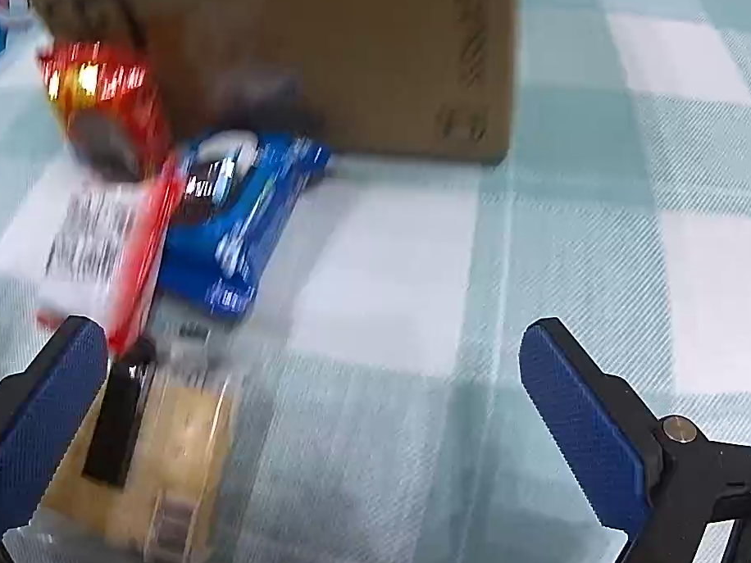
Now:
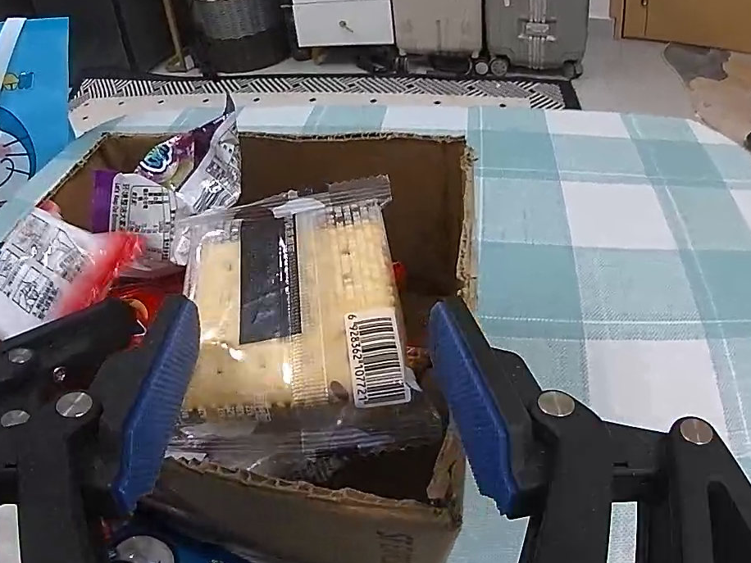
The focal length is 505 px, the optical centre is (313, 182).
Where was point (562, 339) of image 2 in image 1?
[582, 8]
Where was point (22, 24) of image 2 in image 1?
out of view
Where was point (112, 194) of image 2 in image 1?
out of view
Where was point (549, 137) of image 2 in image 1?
out of view
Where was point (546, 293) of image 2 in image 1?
out of view
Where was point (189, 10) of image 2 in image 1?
out of view
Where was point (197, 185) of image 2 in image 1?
out of view
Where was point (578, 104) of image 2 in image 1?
out of view
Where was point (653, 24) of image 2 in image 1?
out of view
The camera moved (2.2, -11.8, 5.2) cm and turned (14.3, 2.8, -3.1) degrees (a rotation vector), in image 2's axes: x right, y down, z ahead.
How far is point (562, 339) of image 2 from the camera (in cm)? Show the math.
Match in image 1: (582, 8)
Lens distortion: too large to triangulate
Depth by eye ≈ 24.9 cm
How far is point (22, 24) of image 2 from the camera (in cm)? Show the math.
Match in image 1: out of view, so can't triangulate
Depth by eye ≈ 52.2 cm
